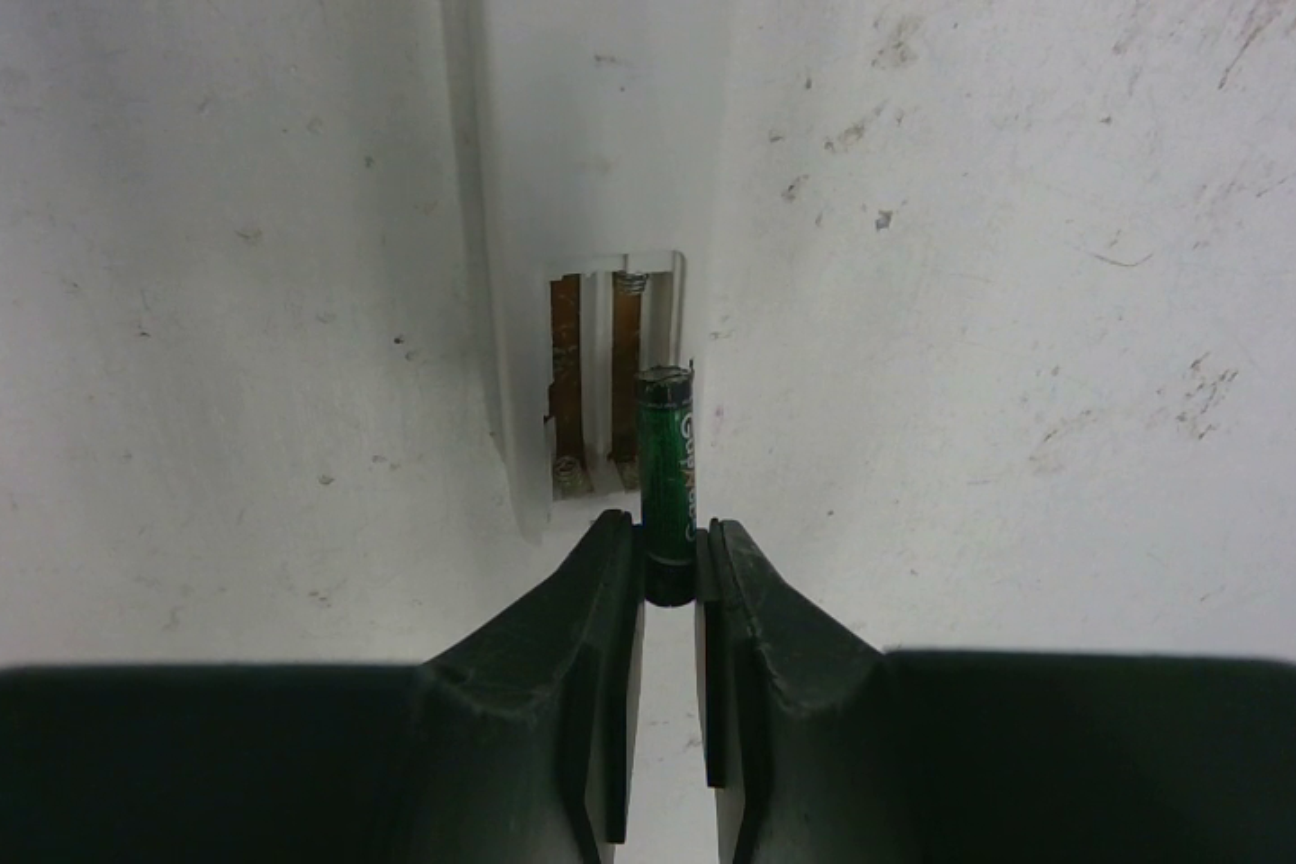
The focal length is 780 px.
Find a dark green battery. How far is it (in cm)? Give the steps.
Pixel: (665, 449)
Endpoints: (664, 365), (671, 607)
Span in pixels = √((671 − 664)² + (607 − 365)²) = 242 px
Physical span ≈ 4.3 cm
Distance from the camera = focal length × physical span ÷ span in pixels = 780 × 4.3 ÷ 242 = 13.9 cm
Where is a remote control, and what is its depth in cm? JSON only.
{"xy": [594, 162], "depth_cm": 11.1}
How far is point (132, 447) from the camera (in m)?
0.14
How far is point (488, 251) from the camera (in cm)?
12.6
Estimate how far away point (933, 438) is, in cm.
20.2
